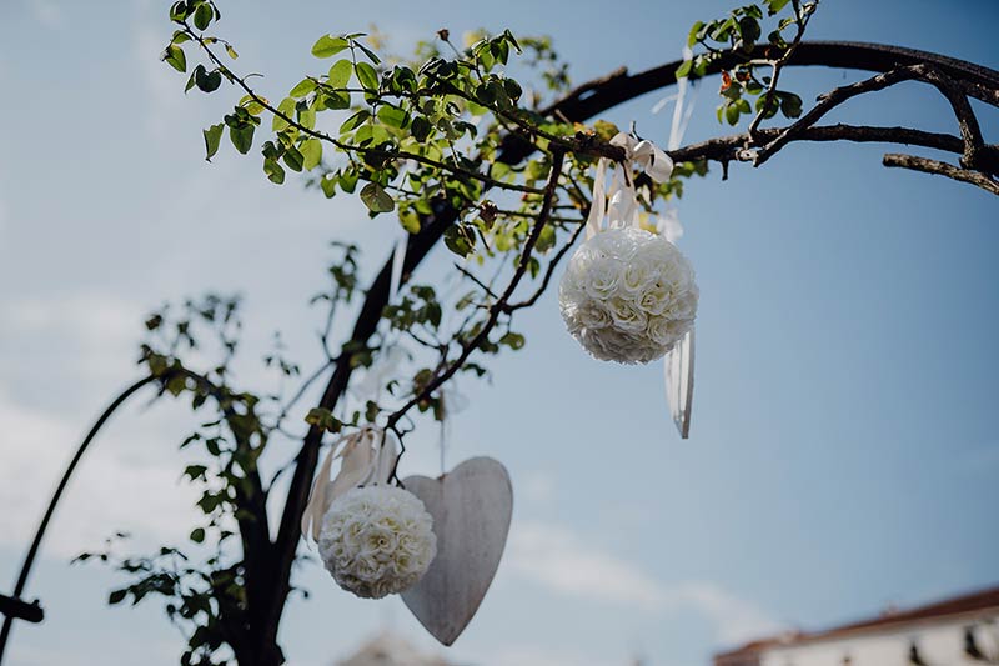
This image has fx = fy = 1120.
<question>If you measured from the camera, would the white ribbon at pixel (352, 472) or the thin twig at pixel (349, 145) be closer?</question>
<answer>The thin twig</answer>
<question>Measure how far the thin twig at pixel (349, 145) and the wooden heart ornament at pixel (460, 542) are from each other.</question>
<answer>0.62 meters</answer>
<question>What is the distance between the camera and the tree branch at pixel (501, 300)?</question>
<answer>1.64 meters</answer>
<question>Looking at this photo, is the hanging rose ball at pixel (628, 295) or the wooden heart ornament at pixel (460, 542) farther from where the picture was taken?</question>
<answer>The wooden heart ornament</answer>
